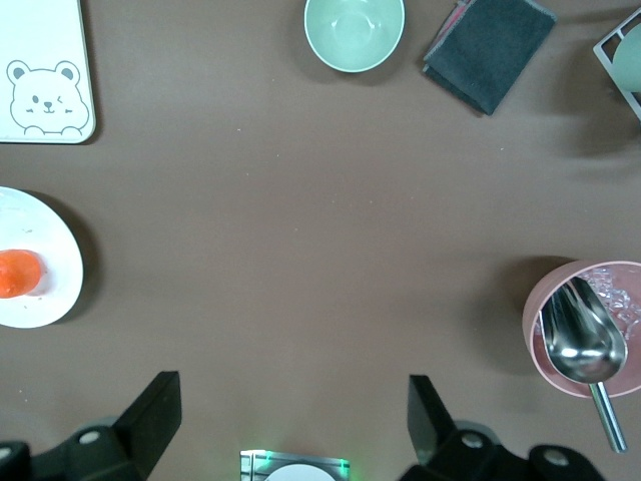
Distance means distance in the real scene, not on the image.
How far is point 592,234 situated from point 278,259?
46.5 centimetres

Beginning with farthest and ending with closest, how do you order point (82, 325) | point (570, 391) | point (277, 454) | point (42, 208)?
point (277, 454), point (82, 325), point (42, 208), point (570, 391)

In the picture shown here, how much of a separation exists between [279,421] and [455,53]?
62.8 centimetres

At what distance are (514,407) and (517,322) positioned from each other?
156 millimetres

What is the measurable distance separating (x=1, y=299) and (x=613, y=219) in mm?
949

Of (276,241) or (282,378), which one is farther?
(282,378)

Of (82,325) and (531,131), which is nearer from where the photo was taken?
(531,131)

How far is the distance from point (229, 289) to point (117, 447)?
0.516 meters

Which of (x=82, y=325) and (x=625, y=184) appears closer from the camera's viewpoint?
(x=625, y=184)

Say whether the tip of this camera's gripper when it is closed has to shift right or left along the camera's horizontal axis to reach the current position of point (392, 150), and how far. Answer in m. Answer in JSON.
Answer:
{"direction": "right", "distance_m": 0.108}

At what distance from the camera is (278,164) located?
56.0 cm

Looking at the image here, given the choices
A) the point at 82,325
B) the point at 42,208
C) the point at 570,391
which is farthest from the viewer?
the point at 82,325

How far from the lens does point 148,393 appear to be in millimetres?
130

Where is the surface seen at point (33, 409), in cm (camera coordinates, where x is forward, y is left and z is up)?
(69.0, 52.0, -30.0)

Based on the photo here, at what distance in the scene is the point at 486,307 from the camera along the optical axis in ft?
1.968

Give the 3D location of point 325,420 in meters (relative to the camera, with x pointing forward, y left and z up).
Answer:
(0.665, -0.003, -0.307)

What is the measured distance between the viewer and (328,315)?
615mm

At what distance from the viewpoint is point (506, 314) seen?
601 mm

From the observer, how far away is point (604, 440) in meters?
0.647

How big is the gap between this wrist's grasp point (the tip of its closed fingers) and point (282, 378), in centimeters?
51.6

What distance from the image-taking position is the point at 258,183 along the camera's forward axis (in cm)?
56.9

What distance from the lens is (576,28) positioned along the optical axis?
1.635ft

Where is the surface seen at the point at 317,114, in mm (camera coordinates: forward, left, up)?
(541, 7, 178)

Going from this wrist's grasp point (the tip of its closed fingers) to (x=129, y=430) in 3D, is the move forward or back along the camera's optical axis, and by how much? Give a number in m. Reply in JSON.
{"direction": "back", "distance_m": 0.051}

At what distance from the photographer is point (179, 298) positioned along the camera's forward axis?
0.621m

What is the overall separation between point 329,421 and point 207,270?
1.088ft

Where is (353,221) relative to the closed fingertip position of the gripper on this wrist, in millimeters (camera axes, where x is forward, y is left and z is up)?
(412, -55, 90)
